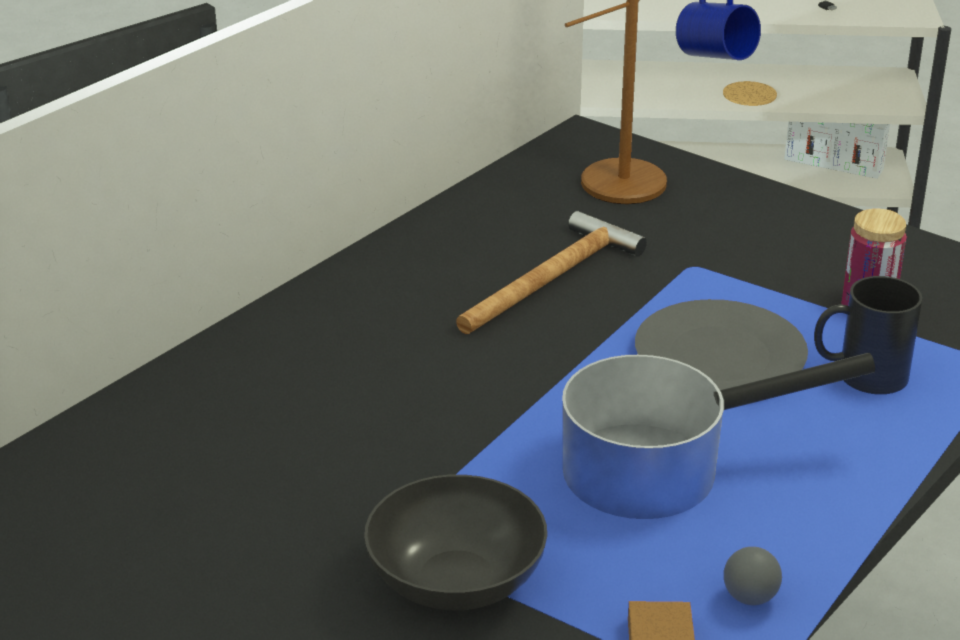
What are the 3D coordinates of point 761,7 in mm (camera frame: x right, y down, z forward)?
(478, -531, 2829)

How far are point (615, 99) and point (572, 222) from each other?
0.71m

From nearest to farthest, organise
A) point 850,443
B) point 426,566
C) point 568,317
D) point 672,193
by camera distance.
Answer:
point 426,566 → point 850,443 → point 568,317 → point 672,193

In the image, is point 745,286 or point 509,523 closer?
point 509,523

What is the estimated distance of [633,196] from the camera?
2314 mm

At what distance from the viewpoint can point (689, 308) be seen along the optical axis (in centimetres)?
206.4

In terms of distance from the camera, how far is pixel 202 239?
1997 mm

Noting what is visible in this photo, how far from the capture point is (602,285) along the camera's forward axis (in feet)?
7.02

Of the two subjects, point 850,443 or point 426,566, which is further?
point 850,443

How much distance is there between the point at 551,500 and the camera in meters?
1.77

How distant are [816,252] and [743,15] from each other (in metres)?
0.38

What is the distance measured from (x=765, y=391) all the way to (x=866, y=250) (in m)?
0.33

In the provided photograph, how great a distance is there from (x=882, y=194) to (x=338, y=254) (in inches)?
45.94

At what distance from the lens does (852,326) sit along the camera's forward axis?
6.265ft

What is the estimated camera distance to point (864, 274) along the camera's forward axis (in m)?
2.02

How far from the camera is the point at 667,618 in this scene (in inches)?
62.19

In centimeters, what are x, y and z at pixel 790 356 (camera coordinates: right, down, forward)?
(36.9, 4.3, 197.6)

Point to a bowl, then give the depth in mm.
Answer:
(456,540), 1704 mm

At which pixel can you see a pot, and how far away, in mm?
(660, 417), 1864 mm
